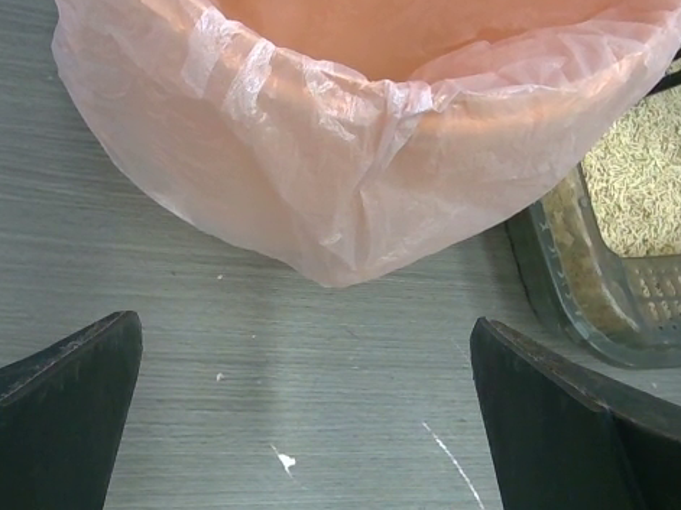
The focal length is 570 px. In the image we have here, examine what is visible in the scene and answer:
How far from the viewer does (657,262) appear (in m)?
0.373

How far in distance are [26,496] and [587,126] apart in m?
0.174

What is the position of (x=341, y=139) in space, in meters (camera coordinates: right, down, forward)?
(0.000, -0.032, 0.157)

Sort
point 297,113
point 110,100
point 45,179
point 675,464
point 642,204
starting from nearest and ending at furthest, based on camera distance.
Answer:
point 675,464, point 297,113, point 110,100, point 45,179, point 642,204

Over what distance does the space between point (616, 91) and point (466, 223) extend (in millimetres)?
68

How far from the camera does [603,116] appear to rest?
177mm

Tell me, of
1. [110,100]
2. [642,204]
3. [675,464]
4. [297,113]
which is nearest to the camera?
[675,464]

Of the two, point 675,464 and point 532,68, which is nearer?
point 675,464

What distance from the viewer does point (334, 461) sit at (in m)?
0.362

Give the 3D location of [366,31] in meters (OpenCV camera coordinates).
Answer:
(0.016, -0.140, 0.356)

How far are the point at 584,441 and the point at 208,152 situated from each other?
146 millimetres

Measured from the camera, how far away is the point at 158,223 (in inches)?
14.49

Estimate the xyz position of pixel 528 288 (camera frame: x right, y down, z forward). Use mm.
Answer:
(127, 22, 388)

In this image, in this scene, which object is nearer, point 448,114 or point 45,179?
point 448,114

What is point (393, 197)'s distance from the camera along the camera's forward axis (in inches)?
7.21

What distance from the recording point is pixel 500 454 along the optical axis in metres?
0.128

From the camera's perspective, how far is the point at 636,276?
14.29 inches

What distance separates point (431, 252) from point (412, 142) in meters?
0.077

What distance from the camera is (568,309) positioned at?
14.07 inches

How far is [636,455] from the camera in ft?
0.249

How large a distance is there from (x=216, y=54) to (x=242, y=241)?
0.408ft

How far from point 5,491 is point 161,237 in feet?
0.975

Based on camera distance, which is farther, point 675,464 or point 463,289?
point 463,289
